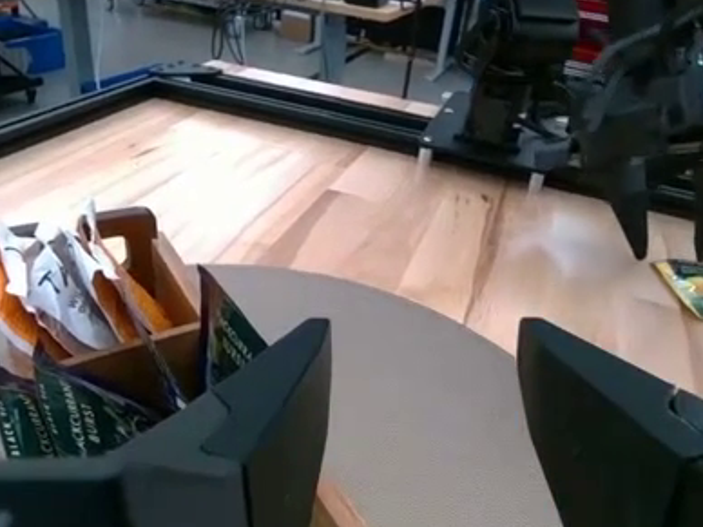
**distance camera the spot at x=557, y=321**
The camera is 36.5 centimeters from the spot at x=557, y=321.

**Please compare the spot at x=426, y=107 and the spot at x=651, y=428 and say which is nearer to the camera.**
The spot at x=651, y=428 is closer to the camera.

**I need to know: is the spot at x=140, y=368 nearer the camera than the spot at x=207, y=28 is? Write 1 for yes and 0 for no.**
1

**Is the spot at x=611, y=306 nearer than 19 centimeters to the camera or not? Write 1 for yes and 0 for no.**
0

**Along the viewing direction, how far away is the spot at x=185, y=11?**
About 429.6 centimeters.

